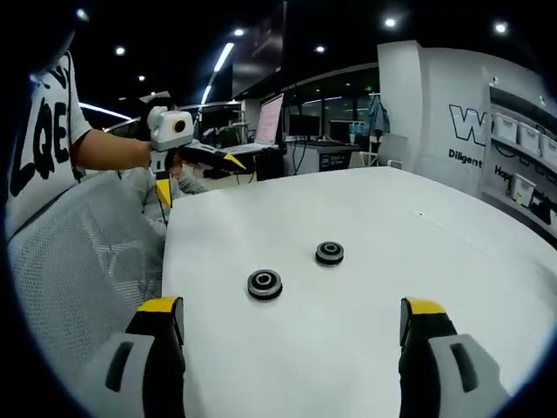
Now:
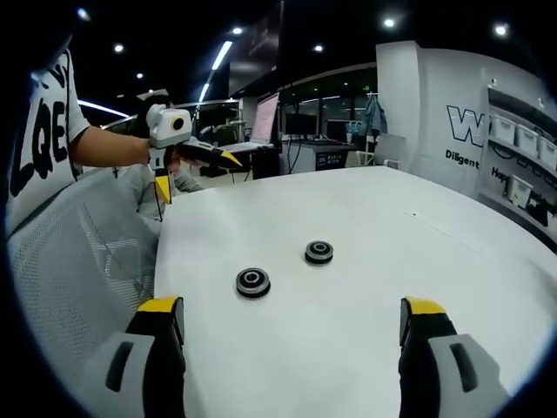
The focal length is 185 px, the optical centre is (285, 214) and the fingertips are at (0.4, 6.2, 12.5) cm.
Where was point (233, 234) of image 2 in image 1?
[240, 236]
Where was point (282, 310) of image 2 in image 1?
[292, 312]
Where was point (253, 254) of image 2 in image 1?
[261, 256]
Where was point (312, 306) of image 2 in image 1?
[324, 307]
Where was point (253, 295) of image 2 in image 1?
[265, 297]
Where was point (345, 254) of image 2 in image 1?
[355, 255]
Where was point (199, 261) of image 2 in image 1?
[206, 263]
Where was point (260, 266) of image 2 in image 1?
[272, 268]
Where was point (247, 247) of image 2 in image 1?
[254, 249]
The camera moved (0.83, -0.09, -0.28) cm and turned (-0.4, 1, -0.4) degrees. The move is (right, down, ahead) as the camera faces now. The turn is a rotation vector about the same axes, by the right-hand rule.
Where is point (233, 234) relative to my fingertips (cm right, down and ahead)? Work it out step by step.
Same point in image 1: (240, 236)
Lens distortion: small
Corrected for the turn = (240, 236) rotated by (0.4, -1, 0.4) degrees = (236, 234)
Disparity in x = 236 - 233 = 3 px, too small to triangulate
Depth: about 33.9 cm
Right of the camera: about -9.9 cm
Down from the camera: about 3.9 cm
Offset = (right, down, depth) - fingertips = (-9.9, 3.9, 33.9) - (0.4, 6.2, 12.5) = (-10.3, -2.3, 21.4) cm
Is that point where the fingertips would close? no
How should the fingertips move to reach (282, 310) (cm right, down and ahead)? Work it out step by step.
Same point in image 1: (292, 312)
Lens distortion: small
Corrected for the turn = (292, 312) rotated by (0.4, -1, 0.4) degrees = (288, 310)
Disparity in x = 288 - 282 = 6 px, too small to triangulate
Depth: about 19.1 cm
Right of the camera: about -0.4 cm
Down from the camera: about 11.0 cm
Offset = (right, down, depth) - fingertips = (-0.4, 11.0, 19.1) - (0.4, 6.2, 12.5) = (-0.8, 4.8, 6.6) cm
Is that point where the fingertips would close? no
